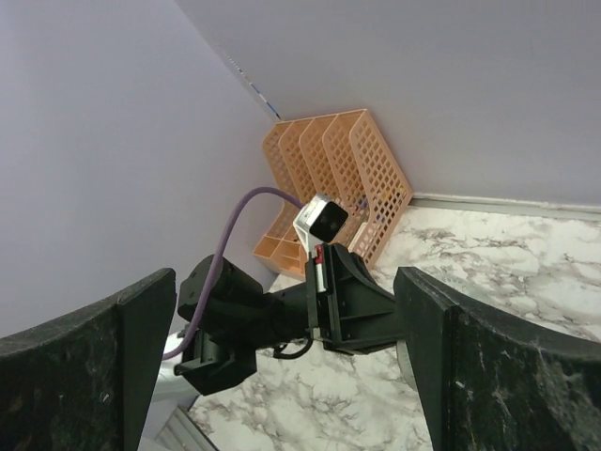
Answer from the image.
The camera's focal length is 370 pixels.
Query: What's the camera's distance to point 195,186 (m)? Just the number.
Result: 0.906
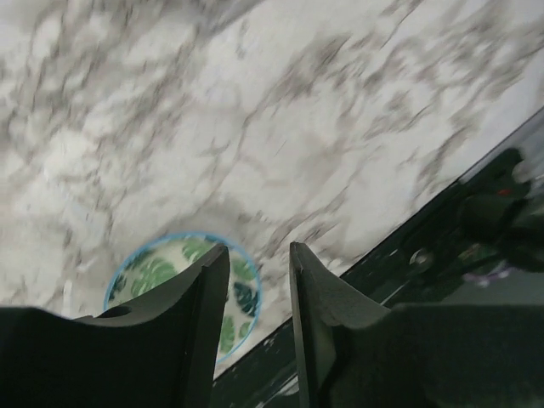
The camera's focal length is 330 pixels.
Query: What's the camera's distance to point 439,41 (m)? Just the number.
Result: 0.352
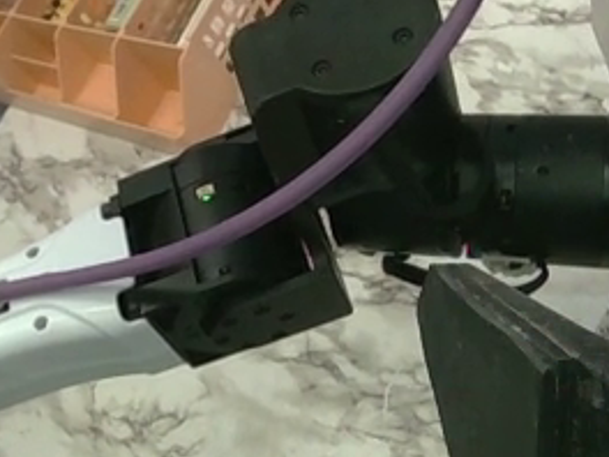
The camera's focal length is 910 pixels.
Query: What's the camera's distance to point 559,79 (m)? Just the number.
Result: 0.697
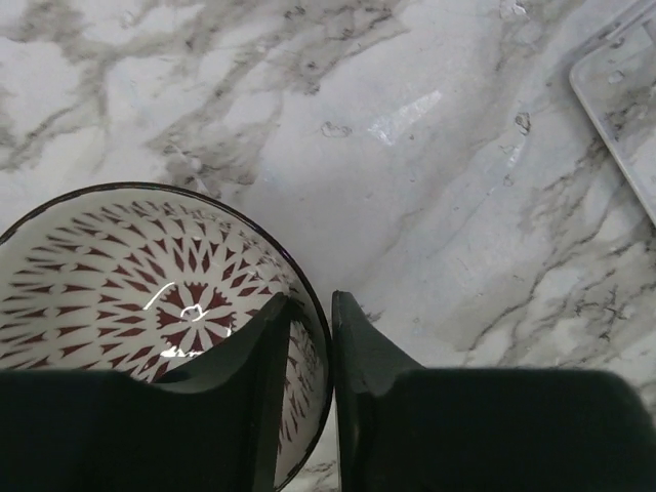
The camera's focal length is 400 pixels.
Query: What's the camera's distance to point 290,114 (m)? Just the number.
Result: 0.166
